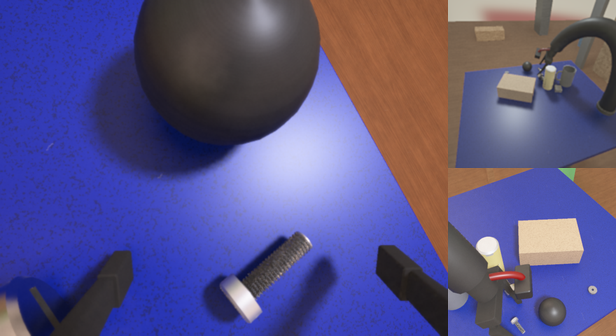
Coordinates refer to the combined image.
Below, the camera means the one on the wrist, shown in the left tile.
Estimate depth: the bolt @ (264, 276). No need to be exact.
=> ~123 millimeters
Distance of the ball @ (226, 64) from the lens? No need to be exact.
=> ~84 millimeters
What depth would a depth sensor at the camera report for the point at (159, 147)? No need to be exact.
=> ~137 millimeters
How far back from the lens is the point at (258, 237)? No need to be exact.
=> ~139 millimeters
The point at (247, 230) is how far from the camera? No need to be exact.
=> ~139 millimeters
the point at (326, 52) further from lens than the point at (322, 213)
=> yes
